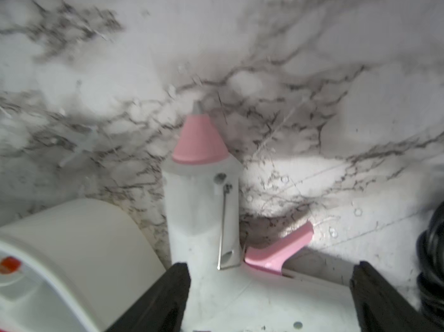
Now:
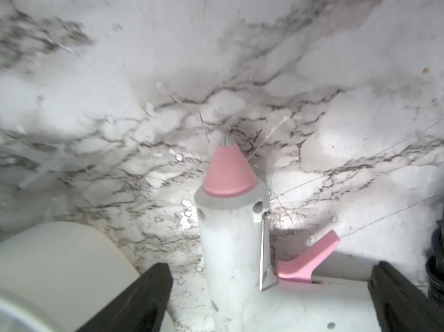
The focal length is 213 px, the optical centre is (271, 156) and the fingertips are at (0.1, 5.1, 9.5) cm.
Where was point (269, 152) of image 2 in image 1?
[287, 135]
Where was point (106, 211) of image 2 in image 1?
[130, 191]
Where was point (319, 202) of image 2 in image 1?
[340, 191]
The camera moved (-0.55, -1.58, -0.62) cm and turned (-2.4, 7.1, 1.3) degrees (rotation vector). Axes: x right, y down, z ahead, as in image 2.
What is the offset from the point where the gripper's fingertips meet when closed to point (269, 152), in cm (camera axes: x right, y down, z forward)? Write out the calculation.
Same point in image 1: (287, 135)
Lens distortion: small
Without the rotation = (287, 135) rotated by (2.4, -7.1, -1.3) degrees = (260, 126)
Parallax in y = 126 - 152 = -26 px
Pixels from centre = 126 - 156 = -30 px
Depth = (focal length * move down - pixels from centre * move ahead) / parallax = (213 * (-1.58) - (-30) * (-0.62)) / (-26) = (-336.54 - 18.6) / (-26) = -355.14 / (-26) = 13.7 cm
Right of the camera = (x - centre x) * depth / focal length = (269 - 271) * 13.7 / 213 = -0.1 cm
Down from the camera = (y - centre y) * depth / focal length = (152 - 156) * 13.7 / 213 = -0.3 cm
From the fingertips = (right, down, depth) - fingertips = (-0.1, -0.3, 13.7) - (0.1, 5.1, 9.5) = (-0.2, -5.4, 4.2) cm
Is that point where the fingertips would close? no
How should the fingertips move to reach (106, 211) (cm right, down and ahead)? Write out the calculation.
Same point in image 1: (130, 191)
Lens distortion: small
Without the rotation = (130, 191) rotated by (2.4, -7.1, -1.3) degrees = (90, 189)
Parallax in y = 189 - 211 = -22 px
Pixels from centre = 189 - 156 = 33 px
Depth = (focal length * move down - pixels from centre * move ahead) / parallax = (213 * (-1.58) - 33 * (-0.62)) / (-22) = (-336.54 - (-20.46)) / (-22) = -316.08 / (-22) = 14.4 cm
Right of the camera: about -11.2 cm
Down from the camera: about 3.5 cm
From the fingertips = (right, down, depth) - fingertips = (-11.2, 3.5, 14.4) - (0.1, 5.1, 9.5) = (-11.3, -1.6, 4.9) cm
Is that point where the fingertips would close? no
